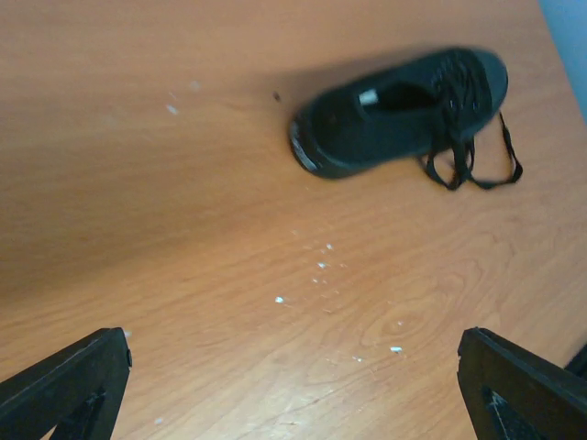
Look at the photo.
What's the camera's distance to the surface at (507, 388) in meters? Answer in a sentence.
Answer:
The surface at (507, 388) appears at a camera distance of 0.074 m.
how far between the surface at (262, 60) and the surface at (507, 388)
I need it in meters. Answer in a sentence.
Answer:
The segment joining the surface at (262, 60) and the surface at (507, 388) has a length of 0.254 m.
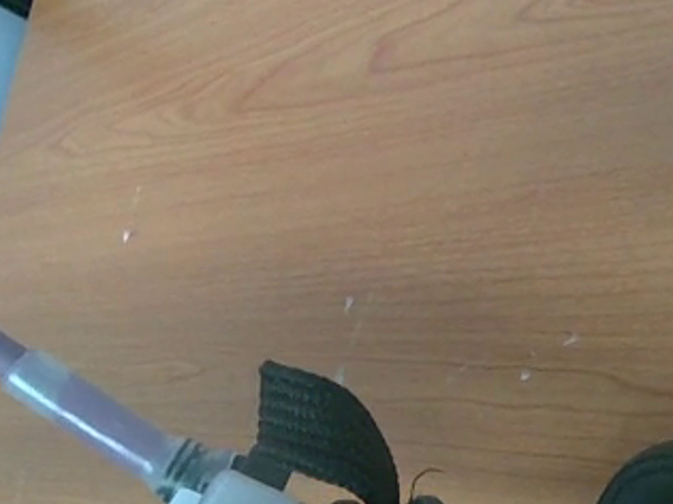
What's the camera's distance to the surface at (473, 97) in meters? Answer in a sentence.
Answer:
The surface at (473, 97) appears at a camera distance of 0.411 m.
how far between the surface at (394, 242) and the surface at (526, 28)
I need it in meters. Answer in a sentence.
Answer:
The segment joining the surface at (394, 242) and the surface at (526, 28) has a length of 0.123 m.
